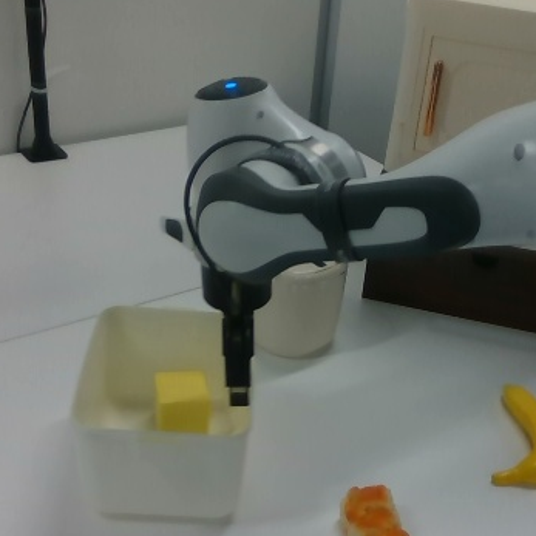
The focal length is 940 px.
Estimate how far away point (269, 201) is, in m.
0.76
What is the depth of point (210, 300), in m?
0.98
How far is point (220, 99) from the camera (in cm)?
84.4
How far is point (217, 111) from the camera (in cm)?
84.5
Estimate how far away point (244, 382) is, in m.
0.98
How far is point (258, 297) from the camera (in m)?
0.97
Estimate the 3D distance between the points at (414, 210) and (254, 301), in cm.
30.7
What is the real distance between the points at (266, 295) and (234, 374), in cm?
9.1
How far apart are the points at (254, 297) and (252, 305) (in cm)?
1.0
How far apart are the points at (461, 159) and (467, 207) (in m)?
0.04
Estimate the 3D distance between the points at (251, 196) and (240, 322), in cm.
23.8
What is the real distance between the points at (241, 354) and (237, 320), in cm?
3.8
